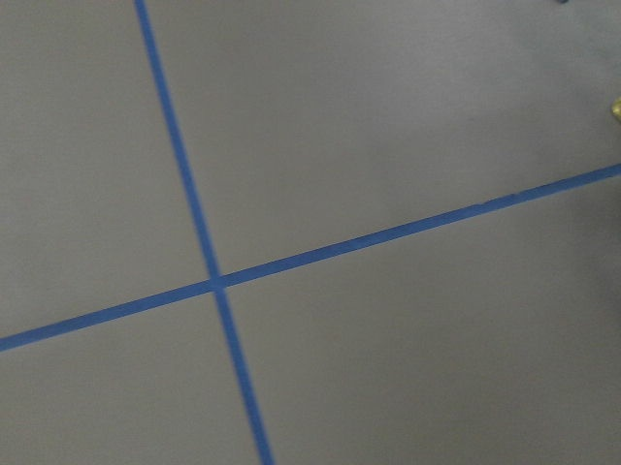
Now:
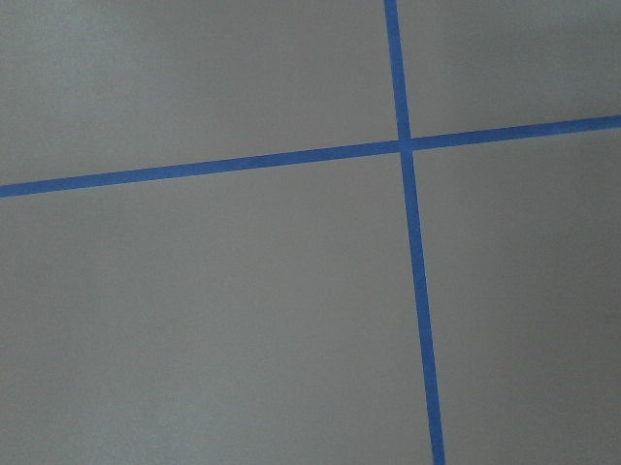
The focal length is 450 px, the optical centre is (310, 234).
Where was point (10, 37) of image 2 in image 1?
out of view
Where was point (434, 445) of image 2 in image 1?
out of view
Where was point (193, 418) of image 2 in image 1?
out of view
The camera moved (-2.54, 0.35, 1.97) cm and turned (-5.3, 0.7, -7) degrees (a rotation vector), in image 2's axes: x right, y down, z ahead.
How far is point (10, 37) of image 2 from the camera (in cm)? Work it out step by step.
Match in image 1: out of view, so can't triangulate
Estimated depth ≈ 38.5 cm
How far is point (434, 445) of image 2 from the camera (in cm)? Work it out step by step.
Match in image 1: out of view, so can't triangulate
Estimated depth ≈ 36.6 cm
